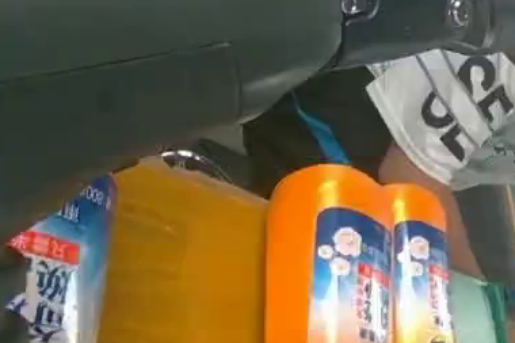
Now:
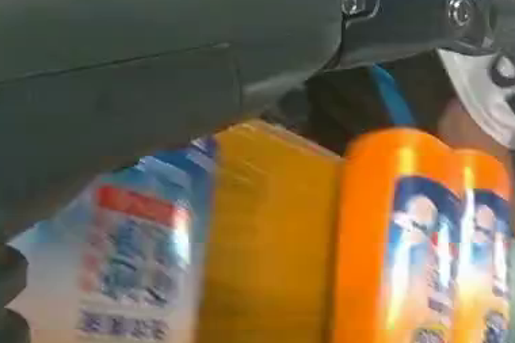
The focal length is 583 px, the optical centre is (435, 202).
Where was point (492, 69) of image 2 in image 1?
[425, 111]
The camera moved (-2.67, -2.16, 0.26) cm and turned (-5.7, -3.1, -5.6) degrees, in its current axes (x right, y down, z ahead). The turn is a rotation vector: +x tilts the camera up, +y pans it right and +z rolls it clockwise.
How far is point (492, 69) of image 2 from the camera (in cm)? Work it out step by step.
In image 1: (425, 111)
Lens distortion: small
Without the rotation = (425, 111) rotated by (5.7, 3.1, 5.6) degrees = (469, 51)
Shift in x = 469 − 492 = -23 px
Pixels from centre = 469 − 435 = 34 px
Depth = (focal length × move right − pixels from centre × move ahead) ÷ shift = (583 × (-2.67) − 34 × 0.26) ÷ (-23) = (-1556.61 − 8.84) ÷ (-23) = -1565.45 ÷ (-23) = 68.1 cm
